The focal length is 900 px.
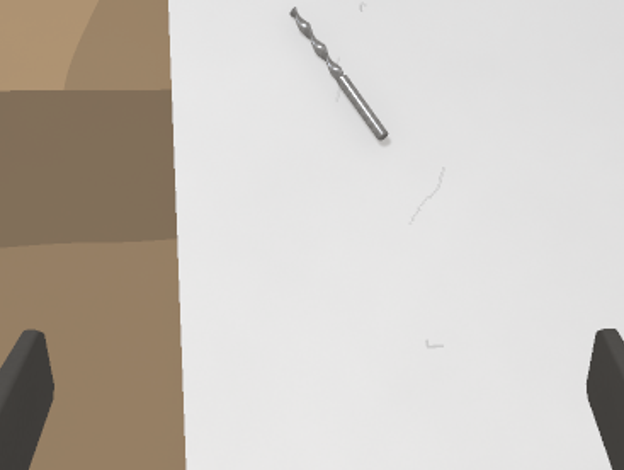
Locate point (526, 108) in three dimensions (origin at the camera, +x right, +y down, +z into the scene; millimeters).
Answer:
(62, -36, 257)

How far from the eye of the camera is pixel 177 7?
0.868ft

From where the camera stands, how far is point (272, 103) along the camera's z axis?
25.3cm

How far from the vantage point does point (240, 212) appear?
0.780 ft

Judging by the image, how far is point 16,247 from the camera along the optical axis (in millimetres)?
230

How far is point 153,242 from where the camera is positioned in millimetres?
233

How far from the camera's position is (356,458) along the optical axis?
213 mm

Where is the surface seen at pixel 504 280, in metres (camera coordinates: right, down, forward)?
(0.050, 0.012, 0.234)

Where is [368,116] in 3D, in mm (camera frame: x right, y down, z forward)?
(16, -33, 249)

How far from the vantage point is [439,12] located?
0.27 m

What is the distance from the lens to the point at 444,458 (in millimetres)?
214

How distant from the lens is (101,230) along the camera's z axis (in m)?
0.23
